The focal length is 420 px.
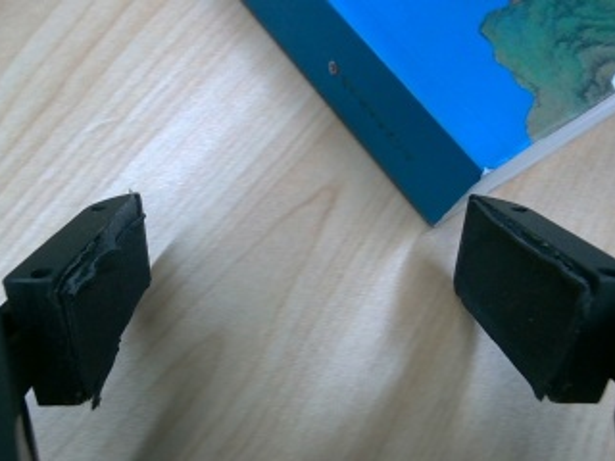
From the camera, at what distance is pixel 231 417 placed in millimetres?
89

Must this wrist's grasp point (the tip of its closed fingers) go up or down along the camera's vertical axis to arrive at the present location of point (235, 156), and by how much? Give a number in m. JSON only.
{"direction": "up", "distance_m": 0.022}

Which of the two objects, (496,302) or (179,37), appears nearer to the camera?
(496,302)

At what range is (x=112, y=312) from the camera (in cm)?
7.1

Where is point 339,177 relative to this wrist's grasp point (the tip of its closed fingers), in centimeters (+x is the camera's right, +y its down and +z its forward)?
(0.7, -1.6, 0.2)

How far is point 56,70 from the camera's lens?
119 millimetres

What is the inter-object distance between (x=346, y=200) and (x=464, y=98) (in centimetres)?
3.7

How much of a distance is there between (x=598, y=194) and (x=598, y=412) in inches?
2.23

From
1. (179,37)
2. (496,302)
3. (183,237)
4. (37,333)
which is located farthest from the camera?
(179,37)

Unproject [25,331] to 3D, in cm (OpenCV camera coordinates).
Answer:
(-4.2, 1.5, 5.9)

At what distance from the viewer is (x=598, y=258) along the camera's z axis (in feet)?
0.224

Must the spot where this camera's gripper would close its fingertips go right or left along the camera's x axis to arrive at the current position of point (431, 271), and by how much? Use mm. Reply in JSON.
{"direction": "right", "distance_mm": 30}

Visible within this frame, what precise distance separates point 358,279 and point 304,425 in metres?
0.036

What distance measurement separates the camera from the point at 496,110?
0.289 ft

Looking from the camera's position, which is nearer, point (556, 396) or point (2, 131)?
point (556, 396)

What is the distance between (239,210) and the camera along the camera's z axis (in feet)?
0.353

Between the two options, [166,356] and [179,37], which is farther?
[179,37]

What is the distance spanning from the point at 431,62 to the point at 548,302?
5.4cm

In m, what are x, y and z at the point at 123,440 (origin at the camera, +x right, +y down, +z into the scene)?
(-0.039, 0.045, 0.085)

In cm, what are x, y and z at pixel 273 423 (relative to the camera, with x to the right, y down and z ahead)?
(-0.7, 4.2, 9.0)

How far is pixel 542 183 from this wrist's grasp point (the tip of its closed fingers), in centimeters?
6.5

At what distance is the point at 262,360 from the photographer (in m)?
0.094

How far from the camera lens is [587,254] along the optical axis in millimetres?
69

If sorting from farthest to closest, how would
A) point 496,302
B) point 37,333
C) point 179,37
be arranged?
point 179,37, point 496,302, point 37,333

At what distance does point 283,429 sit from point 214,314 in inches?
1.17

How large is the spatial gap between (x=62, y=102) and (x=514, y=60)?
0.384 feet

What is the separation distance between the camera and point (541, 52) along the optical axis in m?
0.093
